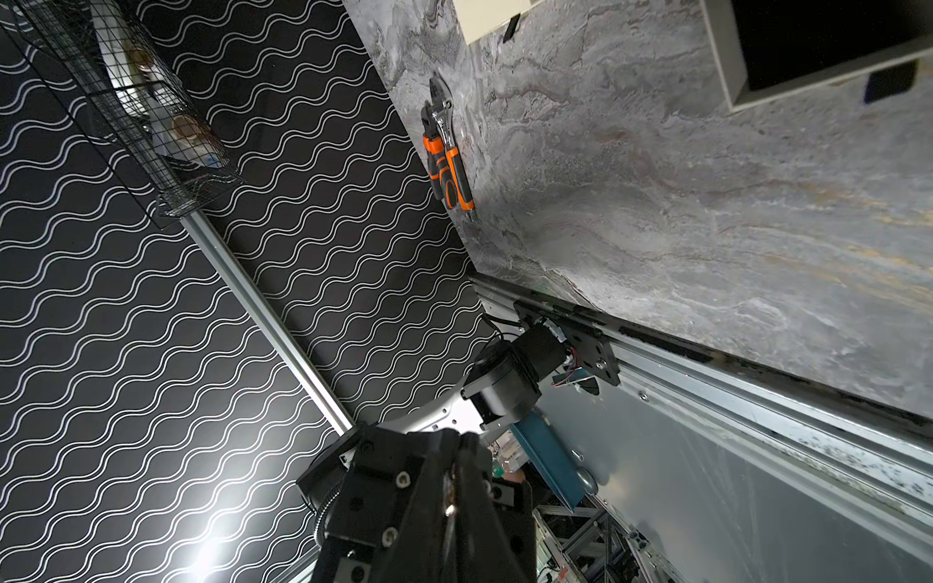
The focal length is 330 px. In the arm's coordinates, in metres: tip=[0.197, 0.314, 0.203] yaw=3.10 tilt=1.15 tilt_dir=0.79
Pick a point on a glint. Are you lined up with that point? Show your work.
Glint: at (449, 510)
Where the gripper would land, going straight down: (857, 155)
Offset right in the image ≈ 0.003 m
Offset up in the image ≈ 0.027 m (measured parallel to the ground, though from here the point appears below the landing spot)
Image right, in the arm's axes = (cos(yaw), sin(yaw)) = (cos(3.10), sin(3.10)) = (-0.999, 0.042)
Image up, in the arm's axes = (-sin(yaw), cos(yaw)) = (-0.042, -0.999)
Move = offset right · image right + offset up · image up = 0.003 · (-0.999, 0.042) + 0.027 · (-0.042, -0.999) = (-0.004, -0.027) m
Goal = tip + move = (0.197, 0.314) + (-0.004, -0.027) = (0.193, 0.287) m
Distance to move = √((-0.004)² + (-0.027)²) = 0.027 m
Lined up (within 0.02 m)? 0.027 ≥ 0.02, so no
